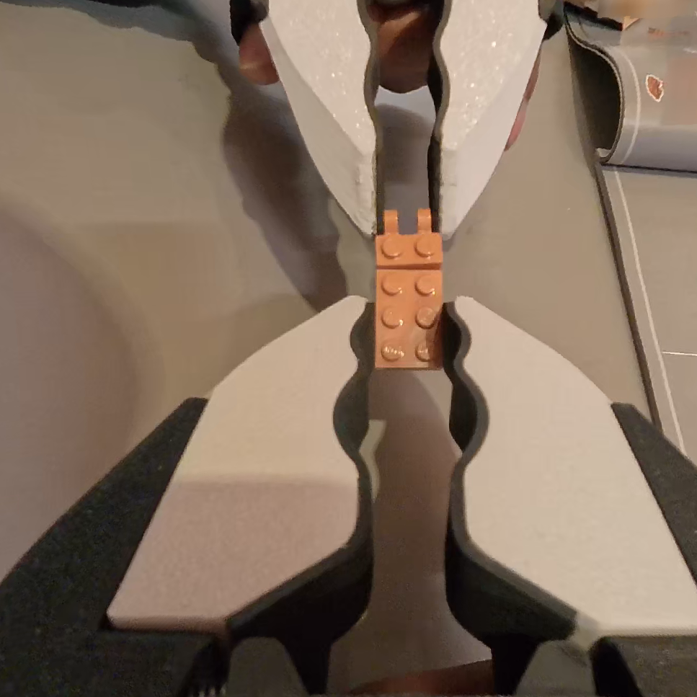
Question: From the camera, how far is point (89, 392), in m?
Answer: 0.190

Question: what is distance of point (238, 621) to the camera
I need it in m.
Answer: 0.065

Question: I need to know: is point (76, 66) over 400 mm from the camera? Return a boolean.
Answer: False

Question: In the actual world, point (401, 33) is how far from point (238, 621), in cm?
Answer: 17.3

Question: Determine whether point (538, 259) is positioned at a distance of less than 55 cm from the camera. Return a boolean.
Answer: True

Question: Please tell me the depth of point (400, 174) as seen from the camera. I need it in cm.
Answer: 24.1

